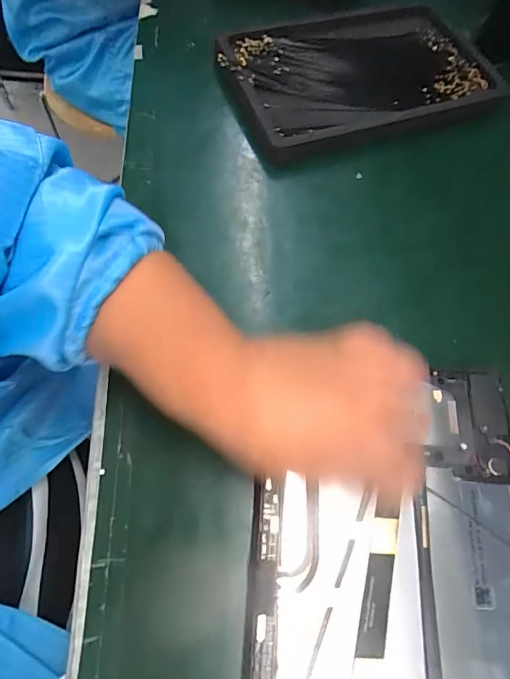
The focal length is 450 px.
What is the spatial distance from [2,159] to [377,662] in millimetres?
298

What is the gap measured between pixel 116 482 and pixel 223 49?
39.0cm

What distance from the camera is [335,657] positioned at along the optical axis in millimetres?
231

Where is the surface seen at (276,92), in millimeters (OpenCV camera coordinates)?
(20, -226, 392)

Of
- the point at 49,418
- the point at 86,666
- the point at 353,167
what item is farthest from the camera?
the point at 353,167

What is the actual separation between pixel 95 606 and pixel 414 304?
0.917 feet

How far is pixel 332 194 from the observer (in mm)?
366

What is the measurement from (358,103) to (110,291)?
301 mm

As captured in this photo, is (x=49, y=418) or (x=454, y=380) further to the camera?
(x=49, y=418)

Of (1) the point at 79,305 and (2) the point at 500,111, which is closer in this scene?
(1) the point at 79,305

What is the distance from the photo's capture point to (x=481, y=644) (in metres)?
0.24

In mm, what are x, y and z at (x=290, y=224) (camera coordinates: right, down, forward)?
(29, -95, 357)

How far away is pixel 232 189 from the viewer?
14.24 inches

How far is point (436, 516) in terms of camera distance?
256 millimetres

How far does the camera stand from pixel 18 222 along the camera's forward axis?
0.21 meters

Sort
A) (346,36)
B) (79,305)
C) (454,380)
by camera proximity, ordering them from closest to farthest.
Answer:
1. (79,305)
2. (454,380)
3. (346,36)

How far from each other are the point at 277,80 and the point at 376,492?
0.36m

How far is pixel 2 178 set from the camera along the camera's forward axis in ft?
0.65

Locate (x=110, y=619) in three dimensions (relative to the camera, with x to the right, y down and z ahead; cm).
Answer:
(-7.9, 15.2, 25.5)

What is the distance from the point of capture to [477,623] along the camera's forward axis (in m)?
0.24

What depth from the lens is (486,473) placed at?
0.27 m

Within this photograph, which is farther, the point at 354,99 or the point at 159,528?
the point at 354,99

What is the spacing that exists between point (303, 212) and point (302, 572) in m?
0.26
